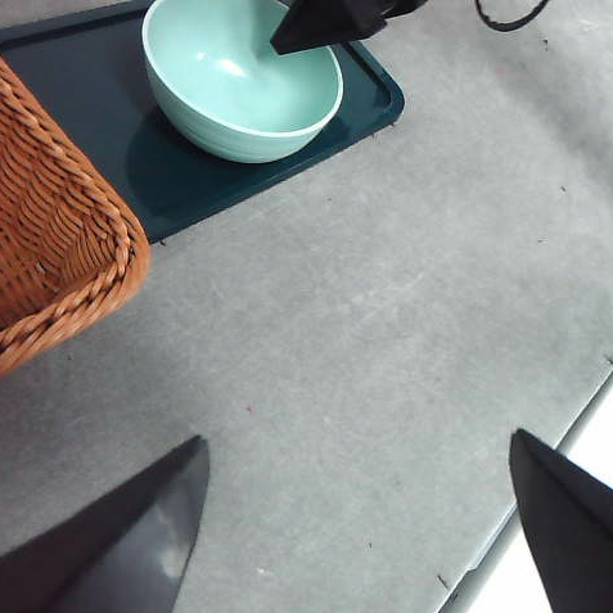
How far ahead, along the approach direction, is the brown wicker basket seen at (x=45, y=251) from the gripper fingers? Roughly is fine. Write numbers in words.
seven inches
Lateral offset direction of the brown wicker basket seen at (x=45, y=251) relative to the TCP: left or right?
left
